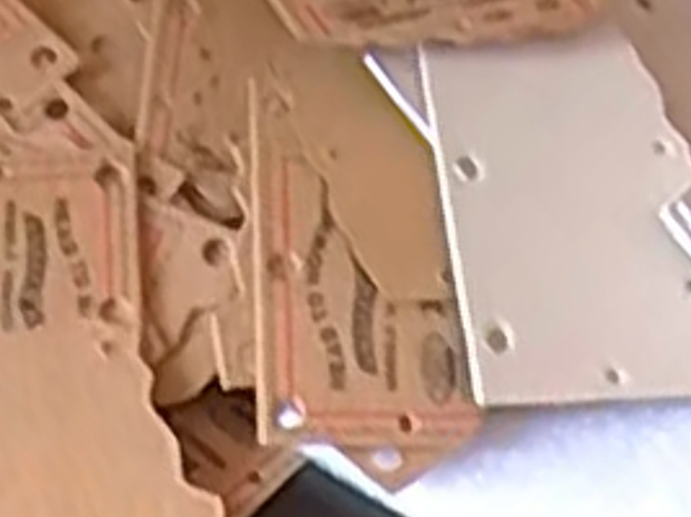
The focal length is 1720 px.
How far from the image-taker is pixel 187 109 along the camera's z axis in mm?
363

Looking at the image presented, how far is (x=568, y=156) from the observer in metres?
0.35

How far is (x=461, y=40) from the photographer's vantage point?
1.155 ft

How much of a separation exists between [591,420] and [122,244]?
0.324ft

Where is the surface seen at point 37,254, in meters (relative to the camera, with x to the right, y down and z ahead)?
(-0.062, -0.001, 0.343)

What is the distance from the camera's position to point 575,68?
0.36 m

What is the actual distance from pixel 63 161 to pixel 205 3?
0.05 m

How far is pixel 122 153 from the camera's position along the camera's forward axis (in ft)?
1.17

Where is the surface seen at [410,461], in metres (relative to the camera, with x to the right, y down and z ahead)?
(0.012, 0.039, 0.331)

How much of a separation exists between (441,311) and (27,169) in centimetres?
9.0

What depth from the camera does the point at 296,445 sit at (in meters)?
0.33

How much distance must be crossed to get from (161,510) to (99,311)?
0.04 metres

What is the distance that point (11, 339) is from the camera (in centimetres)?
33.6

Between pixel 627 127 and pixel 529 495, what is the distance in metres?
0.08

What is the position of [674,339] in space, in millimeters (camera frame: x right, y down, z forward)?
(64, 16, 345)

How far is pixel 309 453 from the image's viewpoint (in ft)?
1.09

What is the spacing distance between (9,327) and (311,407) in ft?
0.20

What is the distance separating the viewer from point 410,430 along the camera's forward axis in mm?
332
